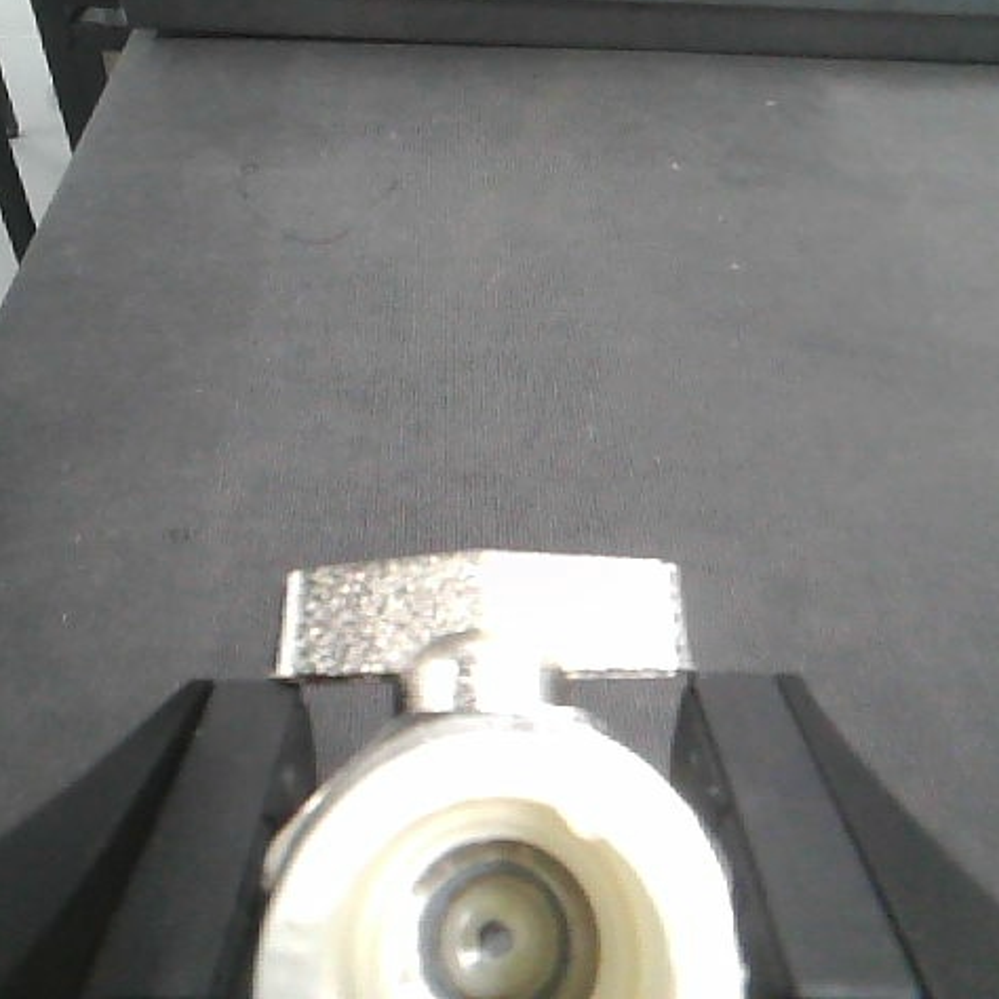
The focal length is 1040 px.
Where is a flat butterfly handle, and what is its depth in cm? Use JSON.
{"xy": [483, 616], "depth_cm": 11.3}
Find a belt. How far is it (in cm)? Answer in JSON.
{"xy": [563, 304], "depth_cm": 62.3}
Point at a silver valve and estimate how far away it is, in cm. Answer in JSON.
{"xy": [490, 833], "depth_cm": 9.5}
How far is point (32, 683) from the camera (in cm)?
42.8
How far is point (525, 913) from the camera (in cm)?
9.6
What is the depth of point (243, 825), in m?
0.093
